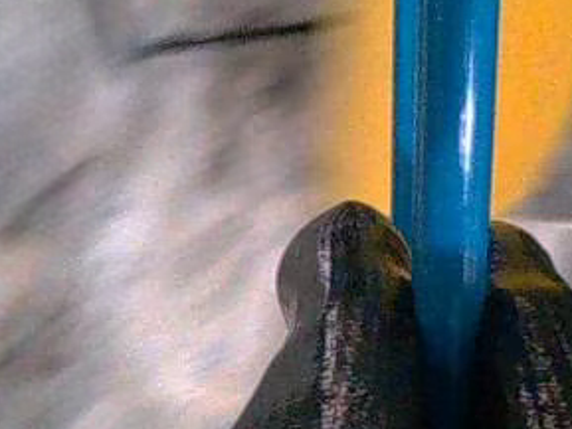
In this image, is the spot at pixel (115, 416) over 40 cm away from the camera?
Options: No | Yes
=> Yes
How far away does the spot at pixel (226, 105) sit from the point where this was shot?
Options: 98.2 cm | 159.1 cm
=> 98.2 cm
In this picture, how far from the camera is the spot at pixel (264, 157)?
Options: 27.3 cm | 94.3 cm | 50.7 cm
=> 94.3 cm
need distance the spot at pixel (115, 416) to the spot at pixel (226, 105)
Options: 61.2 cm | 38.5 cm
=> 38.5 cm
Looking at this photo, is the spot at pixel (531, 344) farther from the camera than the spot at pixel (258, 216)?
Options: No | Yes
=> No
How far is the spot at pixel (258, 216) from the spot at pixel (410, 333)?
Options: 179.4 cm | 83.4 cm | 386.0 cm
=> 83.4 cm
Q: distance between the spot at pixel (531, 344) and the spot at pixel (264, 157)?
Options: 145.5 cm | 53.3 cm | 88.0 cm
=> 88.0 cm
